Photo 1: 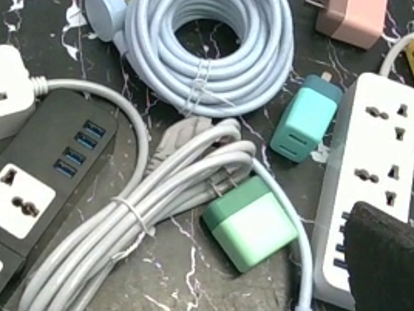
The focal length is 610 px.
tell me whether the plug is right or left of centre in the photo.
Right
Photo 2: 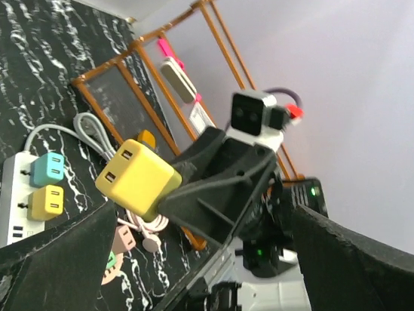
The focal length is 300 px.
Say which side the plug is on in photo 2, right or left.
Left
